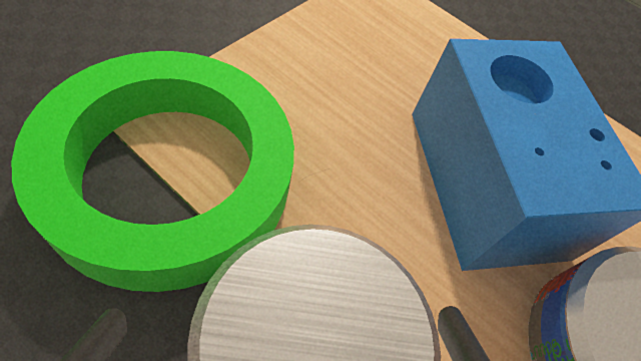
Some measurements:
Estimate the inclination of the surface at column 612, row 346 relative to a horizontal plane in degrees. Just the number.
0
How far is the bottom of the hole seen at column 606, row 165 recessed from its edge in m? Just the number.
0.003
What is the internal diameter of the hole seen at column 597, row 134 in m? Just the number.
0.007
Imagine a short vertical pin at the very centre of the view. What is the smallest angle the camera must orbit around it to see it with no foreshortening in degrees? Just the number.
57
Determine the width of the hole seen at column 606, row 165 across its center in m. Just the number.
0.005
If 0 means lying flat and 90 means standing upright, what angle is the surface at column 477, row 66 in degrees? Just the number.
0
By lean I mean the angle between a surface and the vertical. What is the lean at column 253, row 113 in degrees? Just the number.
90
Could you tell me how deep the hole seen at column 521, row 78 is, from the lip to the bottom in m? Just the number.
0.012
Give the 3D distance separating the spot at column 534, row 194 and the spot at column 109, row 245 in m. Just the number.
0.158
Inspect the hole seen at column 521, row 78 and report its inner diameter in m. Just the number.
0.030
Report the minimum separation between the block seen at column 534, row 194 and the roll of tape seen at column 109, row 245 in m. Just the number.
0.075
